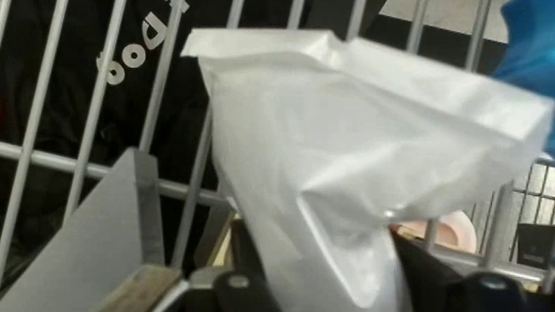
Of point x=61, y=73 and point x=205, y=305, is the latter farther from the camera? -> no
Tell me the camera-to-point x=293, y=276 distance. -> 14.5 centimeters
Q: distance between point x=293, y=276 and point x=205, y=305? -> 3.0 centimeters
